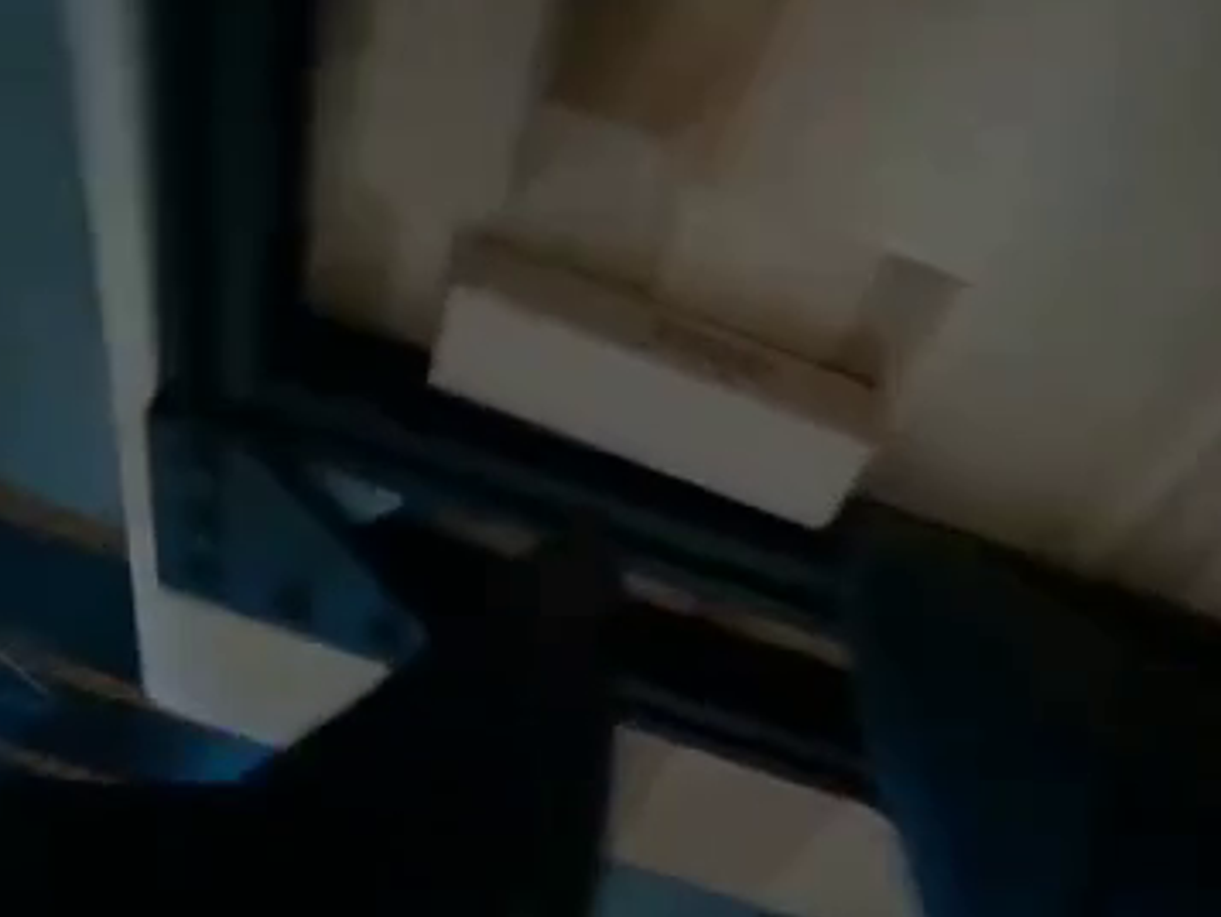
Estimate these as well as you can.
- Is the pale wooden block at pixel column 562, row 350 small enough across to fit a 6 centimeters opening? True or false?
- true
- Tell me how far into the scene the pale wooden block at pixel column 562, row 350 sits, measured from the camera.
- 18.4 centimeters
